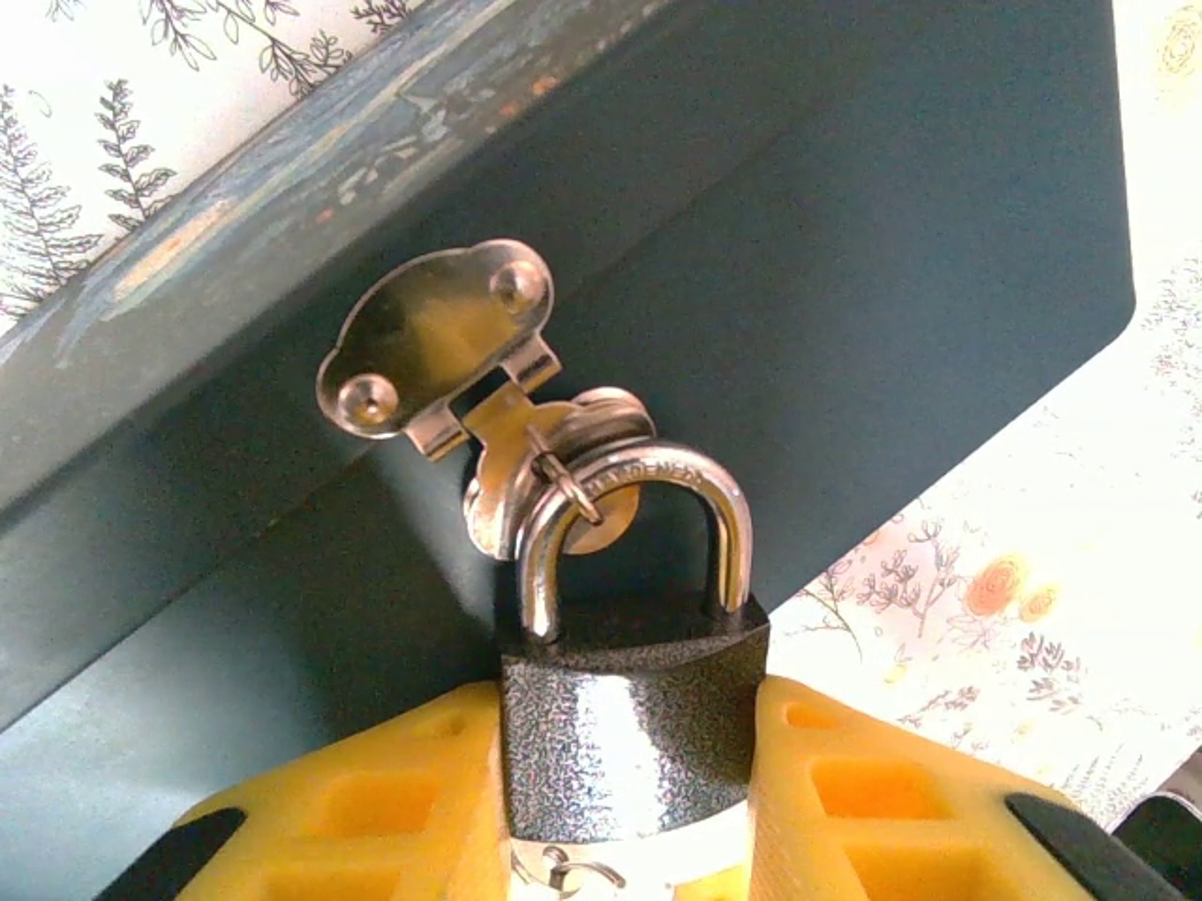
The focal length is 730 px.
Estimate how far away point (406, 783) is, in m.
0.071
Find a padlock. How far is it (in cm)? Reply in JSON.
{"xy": [628, 693], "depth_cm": 7.9}
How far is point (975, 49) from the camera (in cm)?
7.6
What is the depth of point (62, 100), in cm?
14.8
